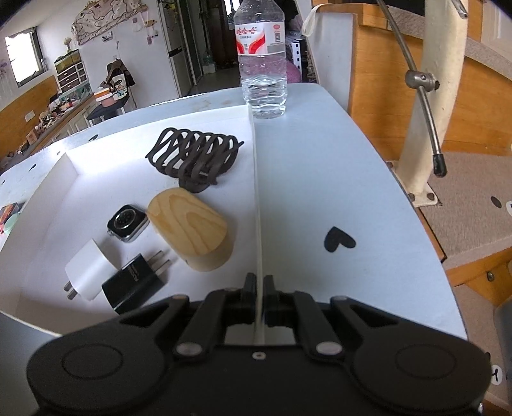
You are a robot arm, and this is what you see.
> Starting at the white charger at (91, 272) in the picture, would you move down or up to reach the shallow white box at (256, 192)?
up
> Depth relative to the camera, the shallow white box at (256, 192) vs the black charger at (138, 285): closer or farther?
farther
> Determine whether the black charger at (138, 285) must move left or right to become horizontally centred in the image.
right
